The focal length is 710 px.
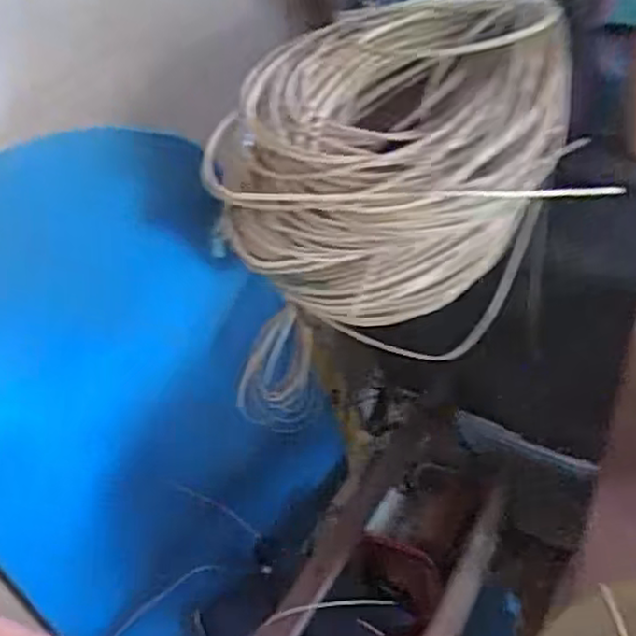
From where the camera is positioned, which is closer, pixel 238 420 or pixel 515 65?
pixel 515 65

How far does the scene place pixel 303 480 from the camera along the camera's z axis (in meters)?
1.020

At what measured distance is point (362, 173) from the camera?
576mm

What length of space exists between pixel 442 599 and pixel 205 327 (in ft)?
1.605

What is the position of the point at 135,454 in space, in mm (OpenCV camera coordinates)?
(-232, 174, 868)

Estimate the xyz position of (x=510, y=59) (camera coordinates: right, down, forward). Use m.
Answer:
(0.166, -0.218, 0.673)

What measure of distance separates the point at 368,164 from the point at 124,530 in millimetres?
542

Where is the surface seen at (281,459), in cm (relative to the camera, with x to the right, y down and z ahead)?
(-5.4, 20.8, 100.2)

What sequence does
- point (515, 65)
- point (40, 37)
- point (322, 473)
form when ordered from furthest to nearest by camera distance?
1. point (322, 473)
2. point (40, 37)
3. point (515, 65)

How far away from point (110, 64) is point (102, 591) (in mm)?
685

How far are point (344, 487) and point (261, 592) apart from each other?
0.705 ft

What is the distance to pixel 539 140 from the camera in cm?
60.3

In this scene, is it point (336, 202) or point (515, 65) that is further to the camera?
point (515, 65)

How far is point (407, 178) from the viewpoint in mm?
570

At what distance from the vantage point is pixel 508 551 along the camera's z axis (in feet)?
3.446

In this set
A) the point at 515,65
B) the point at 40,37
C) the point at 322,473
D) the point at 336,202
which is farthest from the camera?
the point at 322,473

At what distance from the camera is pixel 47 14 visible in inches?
35.60

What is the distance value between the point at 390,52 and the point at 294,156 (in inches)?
5.49

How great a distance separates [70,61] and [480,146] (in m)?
0.608

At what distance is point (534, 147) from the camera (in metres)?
0.606

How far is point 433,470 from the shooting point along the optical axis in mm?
1061

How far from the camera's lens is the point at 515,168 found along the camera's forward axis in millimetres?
612
